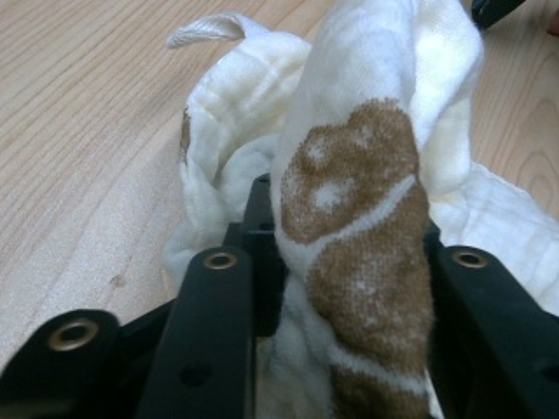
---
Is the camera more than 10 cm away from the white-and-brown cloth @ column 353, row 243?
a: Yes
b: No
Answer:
b
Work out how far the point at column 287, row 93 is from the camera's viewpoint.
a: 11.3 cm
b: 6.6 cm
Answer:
a
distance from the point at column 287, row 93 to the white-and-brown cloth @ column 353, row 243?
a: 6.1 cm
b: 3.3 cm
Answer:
a
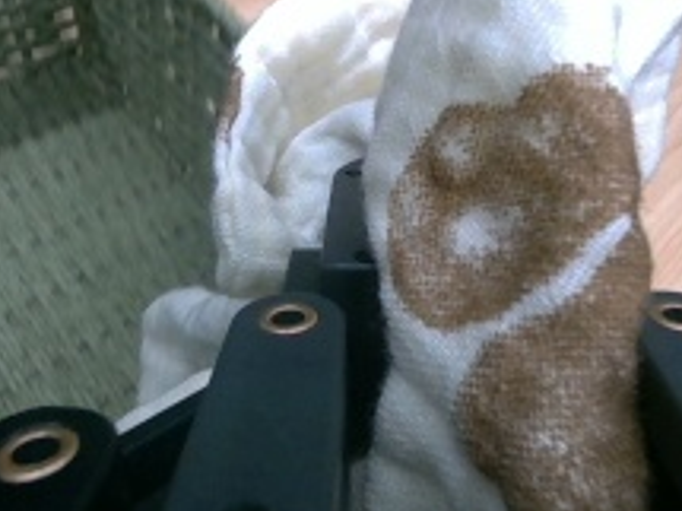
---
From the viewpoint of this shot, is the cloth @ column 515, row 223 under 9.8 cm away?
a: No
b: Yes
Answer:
b
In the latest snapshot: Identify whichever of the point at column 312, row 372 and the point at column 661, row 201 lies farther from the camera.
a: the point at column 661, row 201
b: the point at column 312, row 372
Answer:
a
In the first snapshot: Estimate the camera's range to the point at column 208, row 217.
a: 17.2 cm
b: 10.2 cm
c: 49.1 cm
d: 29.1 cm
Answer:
b
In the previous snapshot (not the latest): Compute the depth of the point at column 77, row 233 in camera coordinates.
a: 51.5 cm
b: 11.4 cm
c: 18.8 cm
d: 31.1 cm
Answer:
b
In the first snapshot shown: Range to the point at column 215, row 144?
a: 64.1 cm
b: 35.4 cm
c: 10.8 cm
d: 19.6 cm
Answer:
c
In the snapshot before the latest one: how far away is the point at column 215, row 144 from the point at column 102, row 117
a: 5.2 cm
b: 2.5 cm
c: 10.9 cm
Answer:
a
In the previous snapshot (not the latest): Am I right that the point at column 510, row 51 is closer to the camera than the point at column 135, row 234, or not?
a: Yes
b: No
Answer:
b
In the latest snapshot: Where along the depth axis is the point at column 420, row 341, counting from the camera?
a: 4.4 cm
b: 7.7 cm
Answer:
b
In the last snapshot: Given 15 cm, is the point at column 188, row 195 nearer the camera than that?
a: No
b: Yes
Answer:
a
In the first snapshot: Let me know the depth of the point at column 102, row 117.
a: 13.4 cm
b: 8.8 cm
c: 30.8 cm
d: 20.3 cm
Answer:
a
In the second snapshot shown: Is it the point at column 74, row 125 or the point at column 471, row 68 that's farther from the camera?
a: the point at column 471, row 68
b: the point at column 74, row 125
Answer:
b
